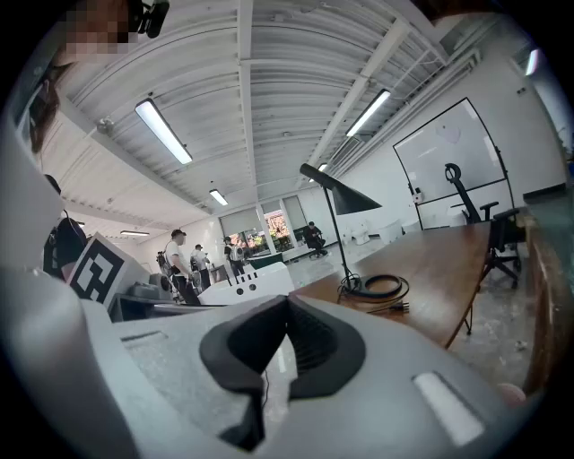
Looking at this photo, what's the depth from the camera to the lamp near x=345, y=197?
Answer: 0.40 m
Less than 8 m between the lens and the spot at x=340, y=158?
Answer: yes
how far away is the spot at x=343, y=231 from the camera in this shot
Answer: 5.10 m
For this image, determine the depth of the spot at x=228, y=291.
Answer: 1.82 m
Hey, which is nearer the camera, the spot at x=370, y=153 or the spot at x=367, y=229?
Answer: the spot at x=370, y=153
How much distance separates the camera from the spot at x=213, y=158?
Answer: 2.27 m
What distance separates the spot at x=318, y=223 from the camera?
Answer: 4.86 m
